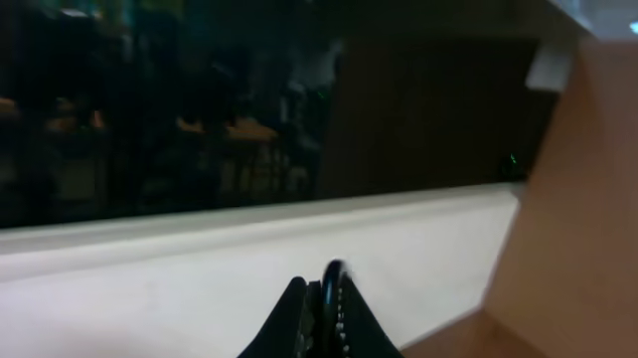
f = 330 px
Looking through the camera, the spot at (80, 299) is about 32.1 centimeters away.
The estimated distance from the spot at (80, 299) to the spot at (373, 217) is 40.1 centimeters.
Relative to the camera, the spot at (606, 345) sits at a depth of 73.9 centimeters.
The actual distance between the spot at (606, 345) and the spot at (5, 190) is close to 111.7 centimeters.
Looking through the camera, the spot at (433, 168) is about 68.6 centimeters away.
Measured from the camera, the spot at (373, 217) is 54.6 centimeters away.
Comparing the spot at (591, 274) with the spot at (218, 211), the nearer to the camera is the spot at (218, 211).
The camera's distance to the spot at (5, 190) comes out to 31.4 centimeters.
